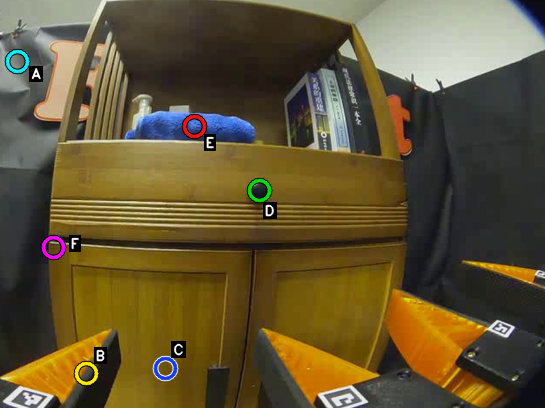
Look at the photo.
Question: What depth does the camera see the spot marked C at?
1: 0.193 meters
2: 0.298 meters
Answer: 2: 0.298 meters

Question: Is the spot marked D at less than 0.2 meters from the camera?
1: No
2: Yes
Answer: 1: No

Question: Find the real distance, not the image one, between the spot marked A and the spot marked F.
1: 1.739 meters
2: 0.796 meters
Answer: 2: 0.796 meters

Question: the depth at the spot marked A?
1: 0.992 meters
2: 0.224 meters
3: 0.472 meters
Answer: 3: 0.472 meters

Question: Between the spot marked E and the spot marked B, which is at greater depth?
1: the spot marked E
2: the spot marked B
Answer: 1: the spot marked E

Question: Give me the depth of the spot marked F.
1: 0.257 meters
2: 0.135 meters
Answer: 1: 0.257 meters

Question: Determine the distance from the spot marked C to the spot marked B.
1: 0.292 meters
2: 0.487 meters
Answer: 1: 0.292 meters

